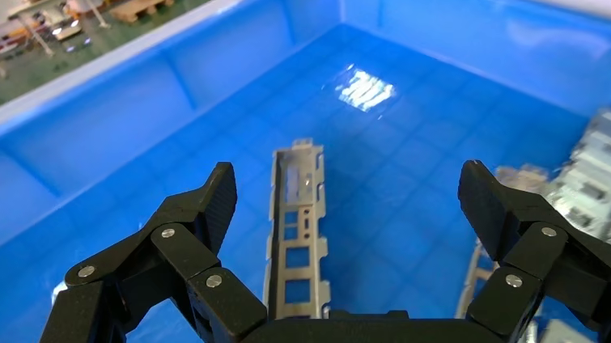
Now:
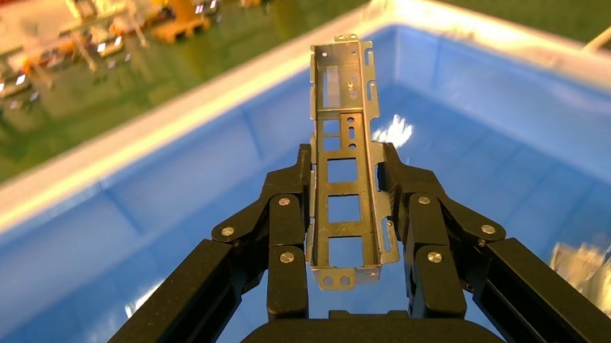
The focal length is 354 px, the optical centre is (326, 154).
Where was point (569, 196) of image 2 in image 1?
[517, 121]
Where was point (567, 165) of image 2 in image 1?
[517, 91]
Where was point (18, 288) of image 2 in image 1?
out of view
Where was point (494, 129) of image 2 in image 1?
[443, 61]
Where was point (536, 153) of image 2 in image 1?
[485, 82]
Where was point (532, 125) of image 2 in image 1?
[480, 52]
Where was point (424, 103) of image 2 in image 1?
[370, 41]
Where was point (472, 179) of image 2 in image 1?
[418, 112]
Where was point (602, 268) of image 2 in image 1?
[545, 185]
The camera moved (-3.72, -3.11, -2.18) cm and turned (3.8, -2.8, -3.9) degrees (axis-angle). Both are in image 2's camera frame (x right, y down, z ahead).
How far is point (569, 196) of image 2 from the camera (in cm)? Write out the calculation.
In image 1: (517, 121)
Lens distortion: small
With the camera's turn undone = (517, 121) rotated by (-3.8, 2.8, 3.9) degrees = (540, 158)
Shift in y = 158 - 196 = -38 px
Pixels from centre = 158 - 154 = 4 px
Depth = (focal length · move down - pixels from centre · move ahead) / shift = (354 · (-3.11) - 4 · (-2.18)) / (-38) = (-1100.94 - (-8.72)) / (-38) = -1092.22 / (-38) = 28.7 cm
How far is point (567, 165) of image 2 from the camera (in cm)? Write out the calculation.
In image 1: (517, 91)
Lens distortion: small
With the camera's turn undone = (517, 91) rotated by (-3.8, 2.8, 3.9) degrees = (541, 127)
Shift in y = 127 - 165 = -38 px
Pixels from centre = 127 - 154 = -27 px
Depth = (focal length · move down - pixels from centre · move ahead) / shift = (354 · (-3.11) - (-27) · (-2.18)) / (-38) = (-1100.94 - 58.86) / (-38) = -1159.8 / (-38) = 30.5 cm
